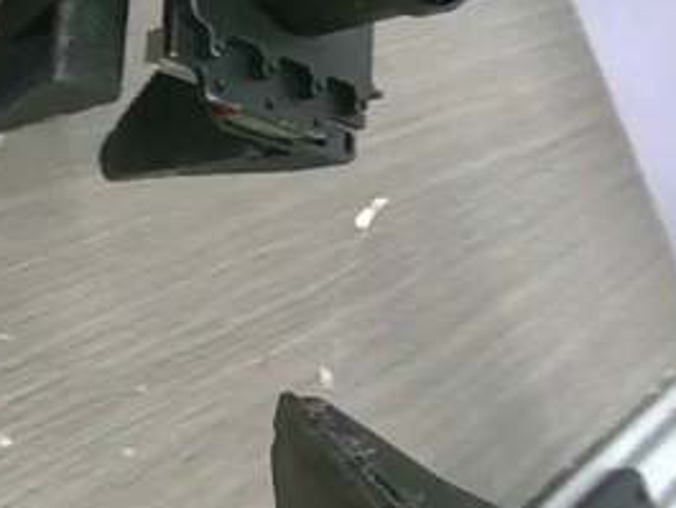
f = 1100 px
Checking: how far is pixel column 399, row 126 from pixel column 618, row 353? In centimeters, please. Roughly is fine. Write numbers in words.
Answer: twenty centimetres
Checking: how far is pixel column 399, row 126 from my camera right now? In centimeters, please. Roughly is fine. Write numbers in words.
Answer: fifty-five centimetres
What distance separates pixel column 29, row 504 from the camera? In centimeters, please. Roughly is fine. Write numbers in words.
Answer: thirty-three centimetres
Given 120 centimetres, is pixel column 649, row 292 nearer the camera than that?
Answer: yes
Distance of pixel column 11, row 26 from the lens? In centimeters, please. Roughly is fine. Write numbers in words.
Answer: twenty-nine centimetres
